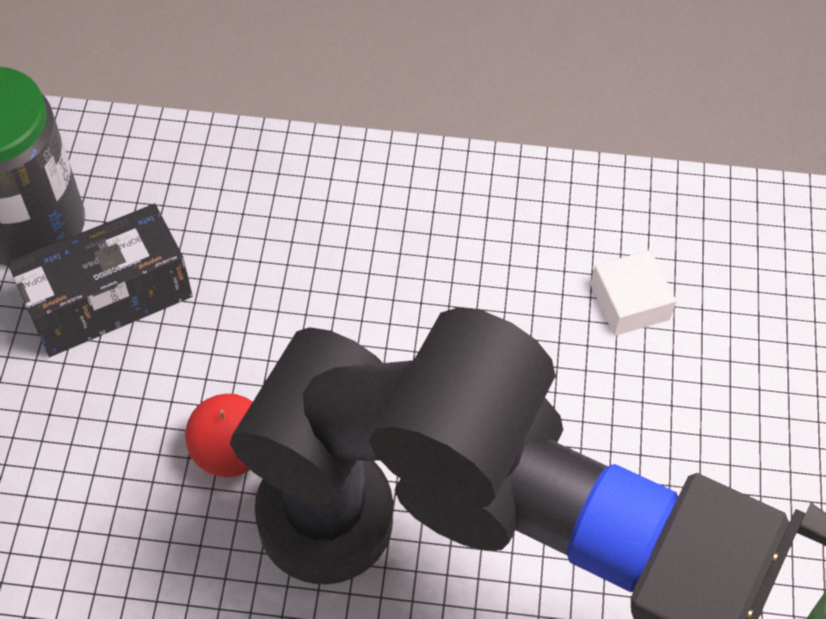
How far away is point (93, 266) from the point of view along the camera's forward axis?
3.374 ft

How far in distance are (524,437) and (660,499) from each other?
93mm

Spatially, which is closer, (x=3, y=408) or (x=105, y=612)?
(x=105, y=612)

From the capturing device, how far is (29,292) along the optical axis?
101.6 centimetres

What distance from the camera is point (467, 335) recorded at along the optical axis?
72.5cm

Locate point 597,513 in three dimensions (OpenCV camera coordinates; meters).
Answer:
(0.102, 0.113, 0.763)

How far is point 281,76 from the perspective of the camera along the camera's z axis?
2287mm

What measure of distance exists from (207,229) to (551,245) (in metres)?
0.28

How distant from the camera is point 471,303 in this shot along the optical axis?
1.08 m

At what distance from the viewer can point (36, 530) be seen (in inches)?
38.70

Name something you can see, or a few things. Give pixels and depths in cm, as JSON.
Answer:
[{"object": "box", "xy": [101, 279], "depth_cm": 102.2}]

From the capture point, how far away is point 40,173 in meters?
1.01

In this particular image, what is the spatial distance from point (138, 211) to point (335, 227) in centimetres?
16.1

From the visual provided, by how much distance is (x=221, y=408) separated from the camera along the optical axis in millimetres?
973

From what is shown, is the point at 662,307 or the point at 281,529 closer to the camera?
the point at 281,529

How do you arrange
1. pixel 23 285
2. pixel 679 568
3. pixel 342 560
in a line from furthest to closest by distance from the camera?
pixel 23 285 > pixel 342 560 > pixel 679 568

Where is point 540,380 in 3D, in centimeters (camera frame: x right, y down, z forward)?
(6.8, 3.8, 73.3)

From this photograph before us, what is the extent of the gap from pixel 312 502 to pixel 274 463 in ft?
0.24
